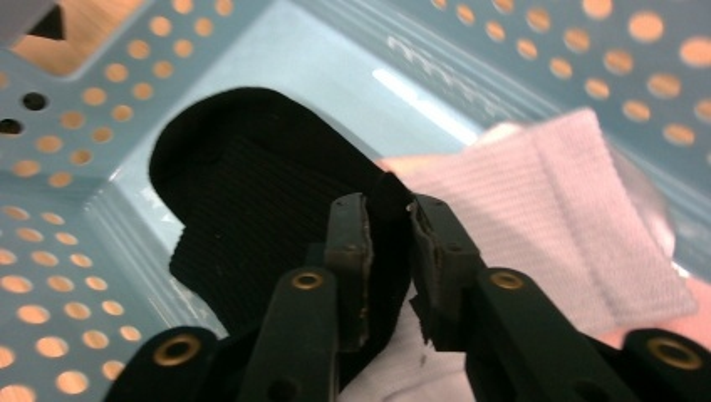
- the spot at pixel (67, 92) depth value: 16 cm
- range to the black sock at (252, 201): 15 cm
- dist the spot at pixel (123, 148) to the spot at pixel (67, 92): 4 cm
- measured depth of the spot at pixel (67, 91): 16 cm
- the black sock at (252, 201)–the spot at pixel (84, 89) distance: 9 cm
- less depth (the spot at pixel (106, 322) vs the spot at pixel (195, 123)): The spot at pixel (106, 322)
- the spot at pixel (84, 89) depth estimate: 16 cm
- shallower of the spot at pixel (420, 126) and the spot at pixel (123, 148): The spot at pixel (420, 126)
